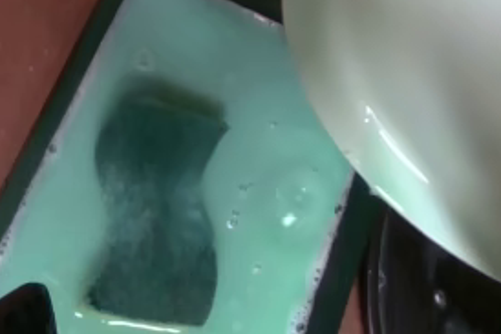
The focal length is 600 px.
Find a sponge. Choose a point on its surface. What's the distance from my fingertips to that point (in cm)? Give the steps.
Where the fingertips would meet: pixel (274, 318), depth ≈ 9.5 cm
Sponge: pixel (149, 208), depth ≈ 32.2 cm
Ahead = object depth - fingertip depth = 32.2 - 9.5 = 22.7 cm
Right of the fingertips ≈ -7.0 cm
Down from the fingertips ≈ 2.1 cm
Distance = √(ahead² + right² + down²) = √(22.7² + (-7.0)² + 2.1²) = 23.8 cm
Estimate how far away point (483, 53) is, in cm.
17.6
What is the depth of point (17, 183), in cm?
31.2
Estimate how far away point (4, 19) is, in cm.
33.7
